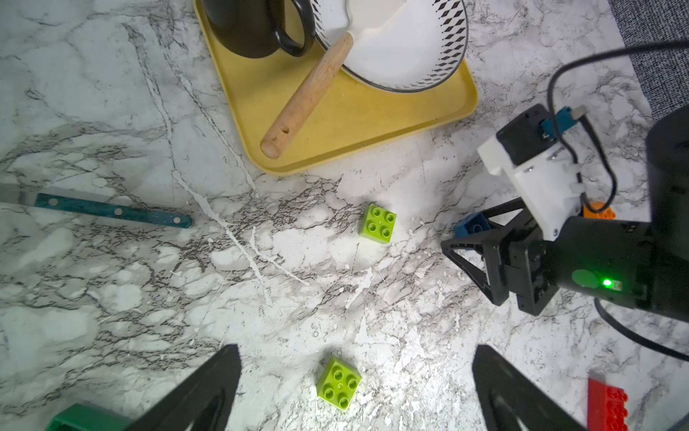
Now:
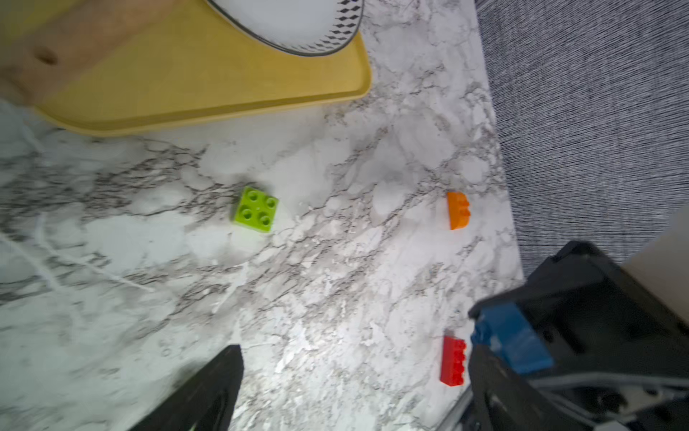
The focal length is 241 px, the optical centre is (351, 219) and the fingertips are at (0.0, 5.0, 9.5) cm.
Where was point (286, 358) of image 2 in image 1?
[403, 361]
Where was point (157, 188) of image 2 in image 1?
[311, 209]
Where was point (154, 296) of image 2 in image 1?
[309, 289]
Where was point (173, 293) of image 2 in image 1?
[320, 288]
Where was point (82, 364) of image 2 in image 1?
[269, 331]
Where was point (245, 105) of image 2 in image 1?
[369, 141]
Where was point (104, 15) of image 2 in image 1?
[304, 98]
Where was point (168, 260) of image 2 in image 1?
[317, 262]
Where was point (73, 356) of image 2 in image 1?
[265, 324]
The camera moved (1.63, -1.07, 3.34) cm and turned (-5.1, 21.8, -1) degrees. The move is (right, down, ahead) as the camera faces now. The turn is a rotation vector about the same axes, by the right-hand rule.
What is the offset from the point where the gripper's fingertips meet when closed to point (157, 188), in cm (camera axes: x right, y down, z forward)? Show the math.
In image 1: (311, 209)
Lens distortion: small
Without the rotation = (311, 209) rotated by (5.1, -21.8, 1) degrees = (204, 182)
Disparity in x = 204 - 157 = 47 px
Pixels from centre = 204 - 351 = -147 px
Depth = (focal length * move right - pixels from centre * move ahead) / disparity = (241 * 1.63 - (-147) * 3.34) / 47 = (392.83 - (-490.98)) / 47 = 883.81 / 47 = 18.8 cm
Right of the camera = (x - centre x) * depth / focal length = (157 - 351) * 18.8 / 241 = -15.1 cm
Down from the camera = (y - centre y) * depth / focal length = (188 - 219) * 18.8 / 241 = -2.4 cm
From the fingertips = (right, down, depth) - fingertips = (-15.1, -2.4, 18.8) - (0.0, 5.0, 9.5) = (-15.1, -7.4, 9.3) cm
If I closed now, would that point be between the fingertips? no
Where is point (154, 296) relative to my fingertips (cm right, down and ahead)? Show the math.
In image 1: (309, 289)
Lens distortion: small
Without the rotation = (309, 289) rotated by (5.1, -21.8, 1) degrees = (203, 273)
Disparity in x = 203 - 154 = 49 px
Pixels from centre = 203 - 351 = -148 px
Depth = (focal length * move right - pixels from centre * move ahead) / disparity = (241 * 1.63 - (-148) * 3.34) / 49 = (392.83 - (-494.32)) / 49 = 887.15 / 49 = 18.1 cm
Right of the camera: about -14.9 cm
Down from the camera: about 5.3 cm
From the fingertips = (right, down, depth) - fingertips = (-14.9, 5.3, 18.1) - (0.0, 5.0, 9.5) = (-14.9, 0.3, 8.6) cm
If I closed now, would that point be between the fingertips? no
